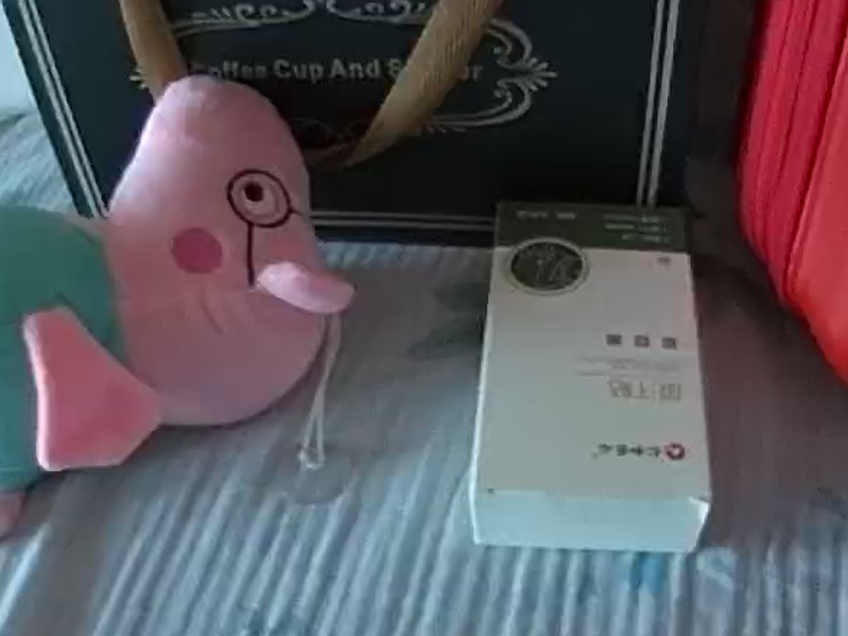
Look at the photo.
**Question:** If the right half of the photo were blacked out, could you still see the pink plush pig?
A) no B) yes
**Answer:** B

**Question:** Should a rope on the white box at (591, 418) be pulled leftwards to centre it in the frame?
A) no B) yes
**Answer:** B

